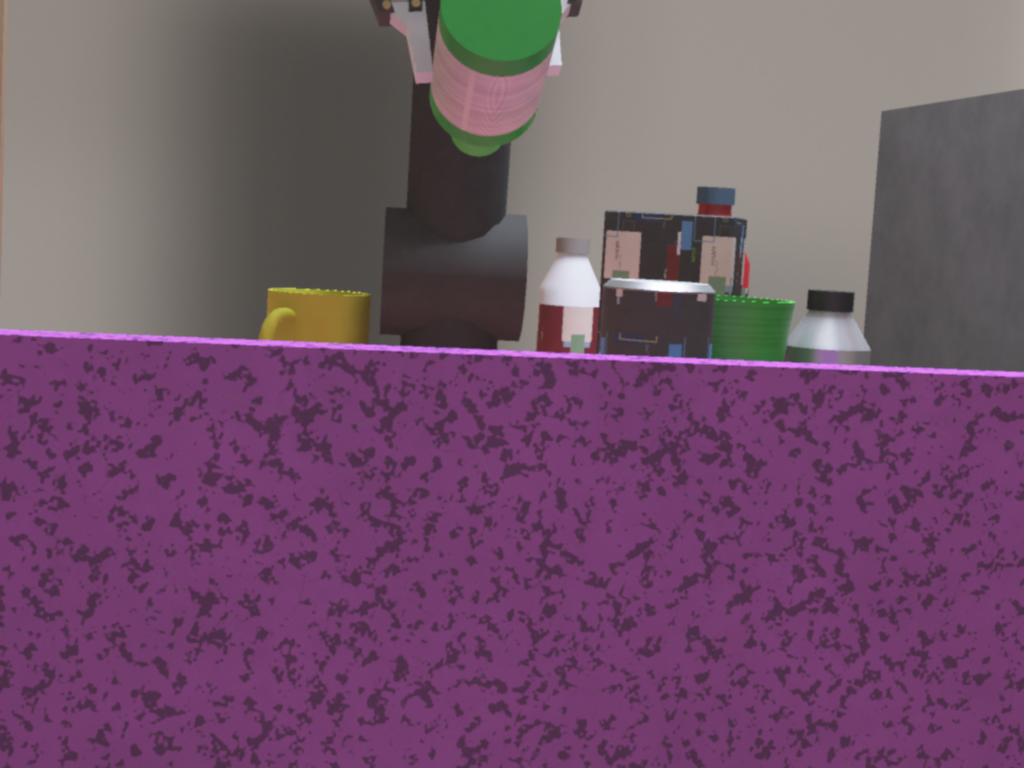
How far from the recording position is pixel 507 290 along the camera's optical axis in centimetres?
108.2

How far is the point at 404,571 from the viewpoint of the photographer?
490 millimetres

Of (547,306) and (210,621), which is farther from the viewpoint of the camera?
(547,306)

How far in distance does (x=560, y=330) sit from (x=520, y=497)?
82.2cm

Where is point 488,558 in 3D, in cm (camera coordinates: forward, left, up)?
(49.5, 0.8, -5.7)

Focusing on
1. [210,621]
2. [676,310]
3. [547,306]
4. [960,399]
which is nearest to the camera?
[210,621]

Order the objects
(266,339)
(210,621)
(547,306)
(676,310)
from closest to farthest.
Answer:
(210,621) < (676,310) < (266,339) < (547,306)

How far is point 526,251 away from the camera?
42.66 inches

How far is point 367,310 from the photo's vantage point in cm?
114.2

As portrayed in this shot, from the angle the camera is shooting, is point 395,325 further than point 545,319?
No

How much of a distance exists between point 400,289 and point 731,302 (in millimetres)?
267

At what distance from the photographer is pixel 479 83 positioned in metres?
0.733

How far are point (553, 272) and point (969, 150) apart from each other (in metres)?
0.574

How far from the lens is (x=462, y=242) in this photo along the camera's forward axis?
1.082m

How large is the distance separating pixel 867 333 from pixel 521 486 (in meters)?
1.442

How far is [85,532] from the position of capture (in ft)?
1.537

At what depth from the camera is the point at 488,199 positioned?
1.082m

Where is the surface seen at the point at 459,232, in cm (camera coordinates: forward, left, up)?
(108.0, 3.7, 10.8)

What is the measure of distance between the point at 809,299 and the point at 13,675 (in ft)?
2.097

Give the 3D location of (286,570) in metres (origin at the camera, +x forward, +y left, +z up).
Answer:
(0.482, 0.072, -0.059)

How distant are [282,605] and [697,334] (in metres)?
0.441

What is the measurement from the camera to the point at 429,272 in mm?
1075

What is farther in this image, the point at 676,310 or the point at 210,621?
the point at 676,310
